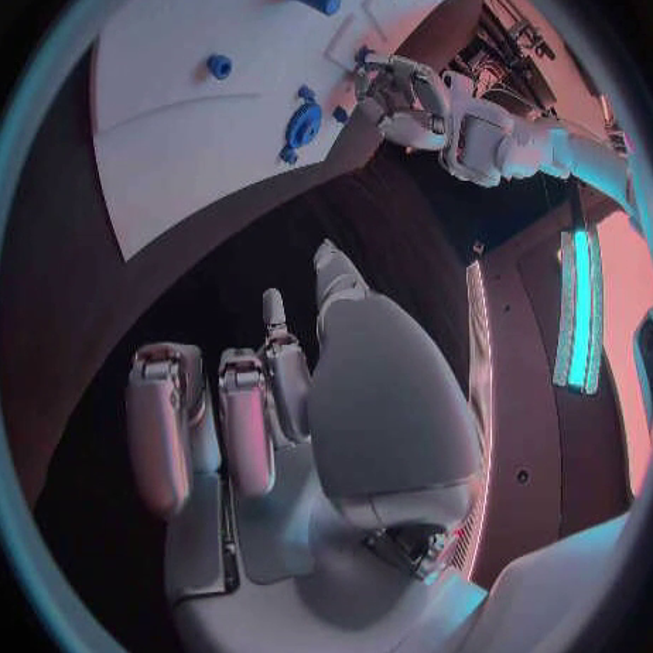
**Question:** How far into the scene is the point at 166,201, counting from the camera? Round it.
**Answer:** 5 in

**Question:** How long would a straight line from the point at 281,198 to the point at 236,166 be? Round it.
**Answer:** 8 in

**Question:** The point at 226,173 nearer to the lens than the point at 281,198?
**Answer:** Yes

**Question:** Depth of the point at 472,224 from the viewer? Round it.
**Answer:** 80 in

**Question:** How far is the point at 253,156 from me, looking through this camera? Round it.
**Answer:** 8 in

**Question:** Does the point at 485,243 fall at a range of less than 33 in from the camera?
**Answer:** No

